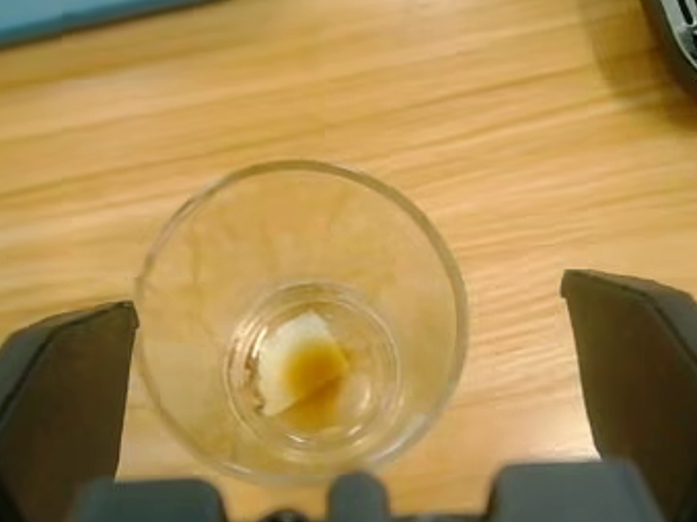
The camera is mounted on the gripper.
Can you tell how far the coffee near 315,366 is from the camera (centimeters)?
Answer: approx. 19.9 cm
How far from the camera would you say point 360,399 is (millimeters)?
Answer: approx. 197 mm
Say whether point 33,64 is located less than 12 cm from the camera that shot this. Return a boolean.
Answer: false
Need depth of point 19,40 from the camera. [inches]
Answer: approx. 9.5 in
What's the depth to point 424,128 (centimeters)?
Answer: approx. 23.4 cm
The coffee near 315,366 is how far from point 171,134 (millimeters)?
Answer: approx. 103 mm
